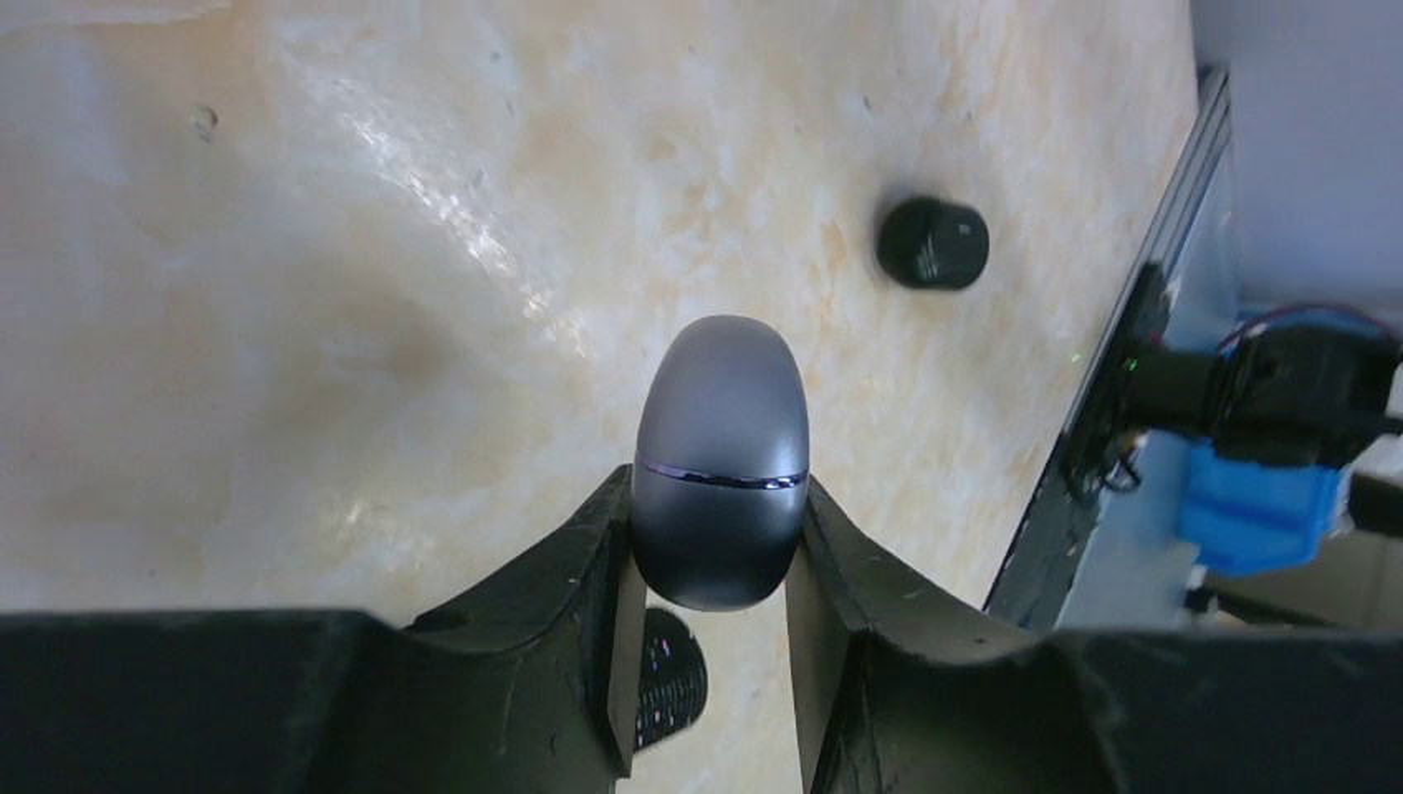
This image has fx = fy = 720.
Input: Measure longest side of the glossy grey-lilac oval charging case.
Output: 0.046 m
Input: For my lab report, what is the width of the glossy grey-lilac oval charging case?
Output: 0.026 m
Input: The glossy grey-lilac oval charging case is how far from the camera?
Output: 0.102 m
